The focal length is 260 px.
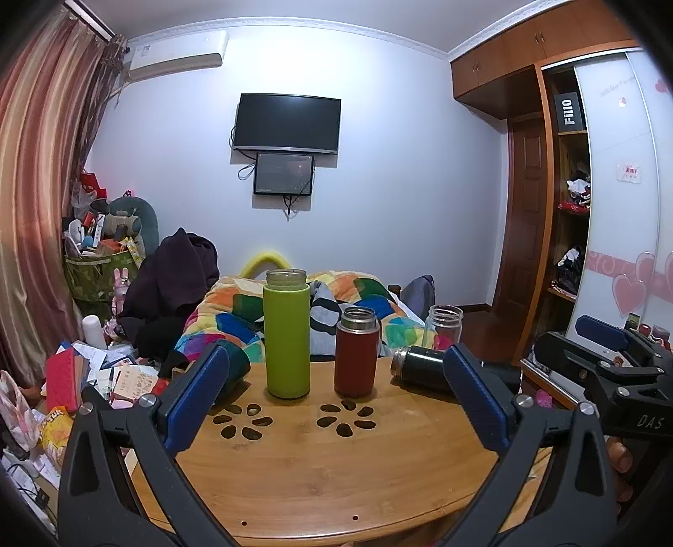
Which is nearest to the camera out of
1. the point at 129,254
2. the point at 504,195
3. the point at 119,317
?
the point at 119,317

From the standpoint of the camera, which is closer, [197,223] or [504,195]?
[197,223]

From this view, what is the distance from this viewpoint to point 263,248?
1.825m

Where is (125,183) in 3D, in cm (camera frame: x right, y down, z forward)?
(-165.2, -68.7, 142.4)

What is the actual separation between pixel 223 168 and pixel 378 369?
173.2cm

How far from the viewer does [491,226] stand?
2.229m

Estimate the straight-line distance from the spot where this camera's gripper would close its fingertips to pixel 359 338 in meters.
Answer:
0.218

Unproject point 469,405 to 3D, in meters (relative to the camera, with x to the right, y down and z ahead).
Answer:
(0.052, 0.053, 0.083)

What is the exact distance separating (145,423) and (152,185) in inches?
81.89

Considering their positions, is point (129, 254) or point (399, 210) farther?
point (399, 210)

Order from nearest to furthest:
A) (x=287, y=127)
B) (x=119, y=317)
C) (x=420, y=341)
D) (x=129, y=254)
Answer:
(x=420, y=341), (x=119, y=317), (x=129, y=254), (x=287, y=127)

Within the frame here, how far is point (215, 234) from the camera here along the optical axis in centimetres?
171.9

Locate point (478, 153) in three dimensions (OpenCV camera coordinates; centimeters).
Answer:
(135.2, -112.8, 201.4)

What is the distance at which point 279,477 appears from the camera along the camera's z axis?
7.77 inches

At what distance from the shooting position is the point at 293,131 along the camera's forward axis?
63.08 inches

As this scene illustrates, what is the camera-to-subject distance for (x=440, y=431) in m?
0.268

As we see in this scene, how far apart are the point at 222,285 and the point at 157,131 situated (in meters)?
1.516

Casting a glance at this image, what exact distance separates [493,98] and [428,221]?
135.0 cm

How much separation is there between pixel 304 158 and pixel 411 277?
4.214 feet

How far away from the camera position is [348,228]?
1925 mm

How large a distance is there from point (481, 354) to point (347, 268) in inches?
48.62

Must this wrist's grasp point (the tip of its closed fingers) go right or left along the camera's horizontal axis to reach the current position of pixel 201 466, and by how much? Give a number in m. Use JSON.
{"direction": "left", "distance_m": 0.144}

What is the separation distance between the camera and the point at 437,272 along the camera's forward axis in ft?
7.197

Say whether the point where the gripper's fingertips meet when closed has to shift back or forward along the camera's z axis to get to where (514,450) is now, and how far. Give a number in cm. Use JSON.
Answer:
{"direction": "back", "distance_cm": 8.5}

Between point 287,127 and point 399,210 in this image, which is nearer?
point 287,127

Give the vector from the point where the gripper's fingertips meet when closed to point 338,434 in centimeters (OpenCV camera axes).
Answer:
(0.2, 16.4, 14.3)

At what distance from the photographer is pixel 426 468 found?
0.210 metres
